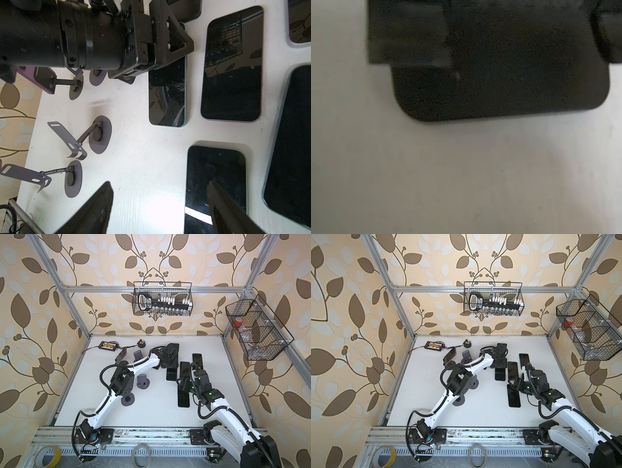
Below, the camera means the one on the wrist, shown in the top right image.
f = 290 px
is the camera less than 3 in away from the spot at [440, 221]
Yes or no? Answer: No.
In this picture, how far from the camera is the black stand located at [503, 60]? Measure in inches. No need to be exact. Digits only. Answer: 4
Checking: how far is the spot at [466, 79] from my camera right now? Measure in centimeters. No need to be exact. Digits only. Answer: 9
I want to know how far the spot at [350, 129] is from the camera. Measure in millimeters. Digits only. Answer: 98
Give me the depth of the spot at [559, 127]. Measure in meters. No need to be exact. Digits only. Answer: 0.10
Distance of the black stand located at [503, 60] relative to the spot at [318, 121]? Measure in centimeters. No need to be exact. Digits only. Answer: 6
